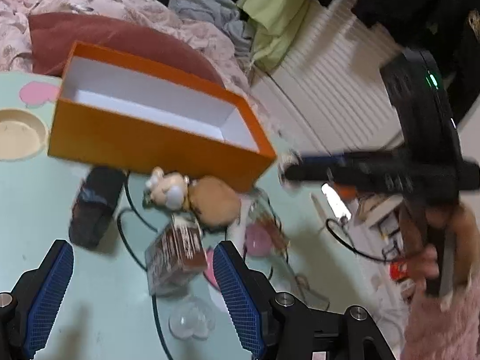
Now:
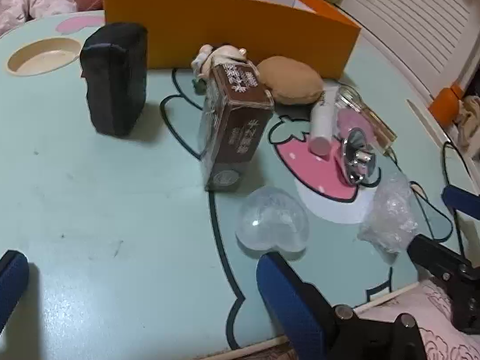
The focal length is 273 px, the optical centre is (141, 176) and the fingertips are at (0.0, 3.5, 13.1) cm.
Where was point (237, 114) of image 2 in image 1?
[185, 273]
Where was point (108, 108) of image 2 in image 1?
[87, 234]
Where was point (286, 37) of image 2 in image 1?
[219, 162]
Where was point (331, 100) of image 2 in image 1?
[245, 215]
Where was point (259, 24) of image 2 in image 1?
[200, 150]
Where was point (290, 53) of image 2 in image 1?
[219, 173]
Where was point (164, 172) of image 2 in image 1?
[122, 282]
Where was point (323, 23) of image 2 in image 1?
[249, 154]
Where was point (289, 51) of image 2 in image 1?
[218, 172]
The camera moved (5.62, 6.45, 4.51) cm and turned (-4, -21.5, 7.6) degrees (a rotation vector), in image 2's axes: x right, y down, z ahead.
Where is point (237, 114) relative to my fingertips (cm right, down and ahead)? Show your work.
Same point in image 1: (185, 273)
Lens distortion: too large to triangulate
Depth ~ 9.7 cm
Right of the camera ~ 3.7 cm
Down from the camera ~ -2.3 cm
Offset = (right, down, depth) - fingertips = (3.7, -2.3, 9.7) - (0.0, 3.5, 13.1) = (3.7, -5.8, -3.4) cm
Is that point where the fingertips would close? no
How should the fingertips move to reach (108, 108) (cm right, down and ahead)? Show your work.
Same point in image 1: (87, 234)
Lens distortion: small
Corrected for the turn = (87, 234) rotated by (4, 21.5, -7.6) degrees = (197, 214)
Disparity in y = 214 - 108 = 106 px
Pixels from centre = 214 - 176 = 38 px
Depth = (focal length * move down - pixels from centre * move ahead) / disparity = (273 * 6.45 - 38 * 4.51) / 106 = (1760.85 - 171.38) / 106 = 1589.47 / 106 = 15.0 cm
Right of the camera = (x - centre x) * depth / focal length = (108 - 141) * 15.0 / 273 = -1.8 cm
Down from the camera = (y - centre y) * depth / focal length = (108 - 176) * 15.0 / 273 = -3.7 cm
Offset = (right, down, depth) - fingertips = (-1.8, -3.7, 15.0) - (0.0, 3.5, 13.1) = (-1.8, -7.2, 1.9) cm
Is that point where the fingertips would close? no
